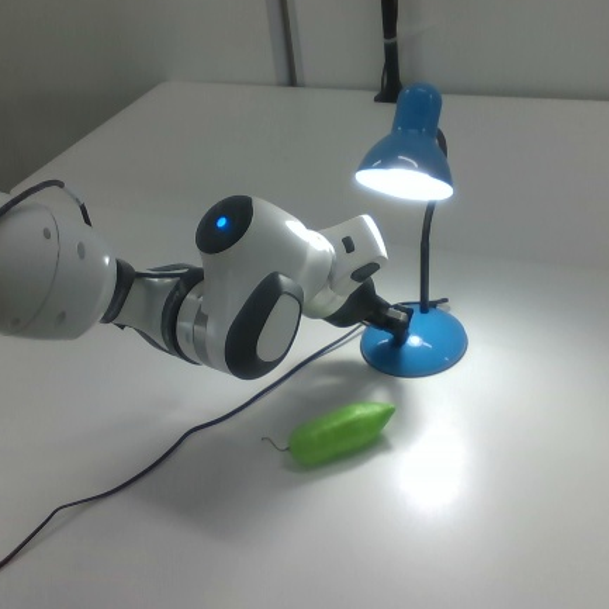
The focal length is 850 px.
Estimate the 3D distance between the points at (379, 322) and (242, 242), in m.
0.278
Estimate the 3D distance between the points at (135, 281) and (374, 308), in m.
0.283
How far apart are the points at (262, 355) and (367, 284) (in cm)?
19.0
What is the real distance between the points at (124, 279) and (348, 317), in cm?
26.3
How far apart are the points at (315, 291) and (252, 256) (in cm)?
10.7
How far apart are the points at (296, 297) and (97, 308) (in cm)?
23.1
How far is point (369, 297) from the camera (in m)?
0.970
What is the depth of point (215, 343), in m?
0.831
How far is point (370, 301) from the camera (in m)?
0.973
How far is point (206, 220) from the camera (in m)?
0.845
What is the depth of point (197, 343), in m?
0.851
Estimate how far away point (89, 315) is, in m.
0.680
